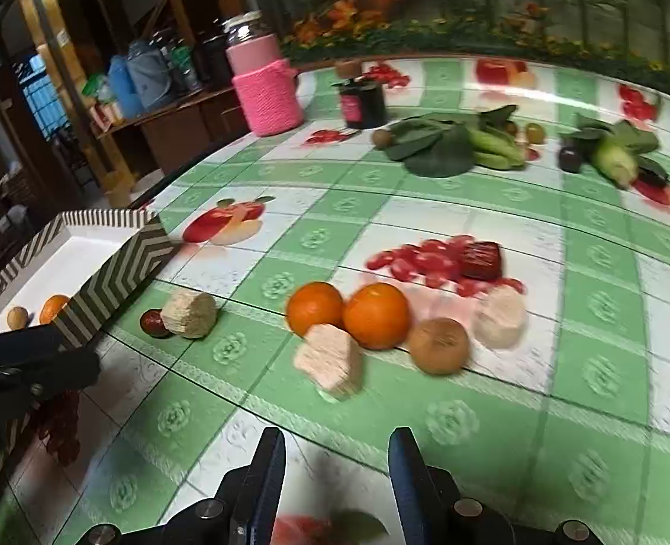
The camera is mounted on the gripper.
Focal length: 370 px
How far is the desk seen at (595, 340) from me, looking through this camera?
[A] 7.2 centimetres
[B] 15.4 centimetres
[B] 15.4 centimetres
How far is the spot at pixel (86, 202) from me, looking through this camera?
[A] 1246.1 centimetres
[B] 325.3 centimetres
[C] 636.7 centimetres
[B] 325.3 centimetres
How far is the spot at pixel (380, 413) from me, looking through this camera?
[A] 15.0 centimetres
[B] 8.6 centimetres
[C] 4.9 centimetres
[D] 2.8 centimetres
[A] 15.0 centimetres
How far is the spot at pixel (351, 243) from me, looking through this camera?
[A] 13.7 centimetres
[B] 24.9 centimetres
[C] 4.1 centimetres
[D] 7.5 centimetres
[B] 24.9 centimetres
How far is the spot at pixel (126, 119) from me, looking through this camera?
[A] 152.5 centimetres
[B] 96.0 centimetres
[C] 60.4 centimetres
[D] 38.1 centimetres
[A] 152.5 centimetres
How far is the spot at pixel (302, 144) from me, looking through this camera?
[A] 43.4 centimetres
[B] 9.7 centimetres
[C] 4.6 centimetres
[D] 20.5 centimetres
[A] 43.4 centimetres
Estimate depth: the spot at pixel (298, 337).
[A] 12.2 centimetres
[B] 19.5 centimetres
[B] 19.5 centimetres
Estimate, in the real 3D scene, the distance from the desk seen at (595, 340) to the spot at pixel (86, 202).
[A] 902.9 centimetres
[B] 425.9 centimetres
[B] 425.9 centimetres
